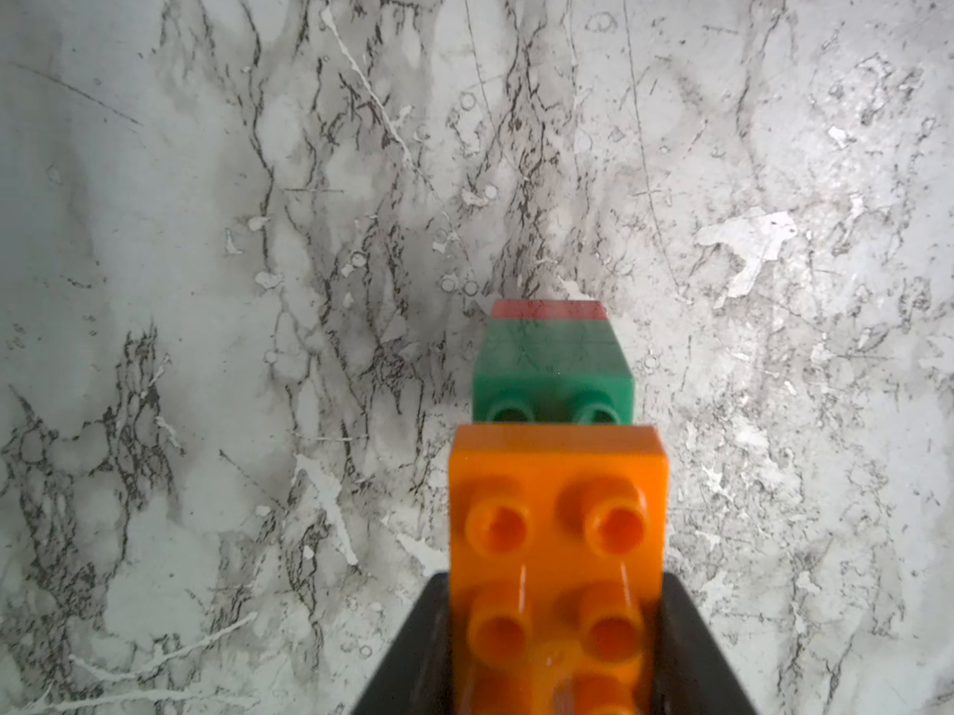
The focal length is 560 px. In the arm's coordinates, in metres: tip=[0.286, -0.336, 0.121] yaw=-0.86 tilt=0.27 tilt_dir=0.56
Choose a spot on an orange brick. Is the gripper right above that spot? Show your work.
Orange brick: pixel (556, 490)
Spot straight below the gripper: (544, 598)
Error right in the image ≈ 0.001 m
Error up in the image ≈ 0.029 m
Image right, in the arm's axes = (cos(yaw), sin(yaw)) = (cos(-0.86), sin(-0.86)) = (0.652, -0.758)
Image up, in the arm's axes = (-sin(yaw), cos(yaw)) = (0.758, 0.652)
Move = error right · image right + error up · image up = 0.001 · (0.652, -0.758) + 0.029 · (0.758, 0.652) = (0.023, 0.018) m
Target = tip + move = (0.286, -0.336) + (0.023, 0.018) = (0.309, -0.318) m
Length of the move = √(0.023² + 0.018²) = 0.029 m
Lined up (within 0.02 m)? 0.029 ≥ 0.02, so no
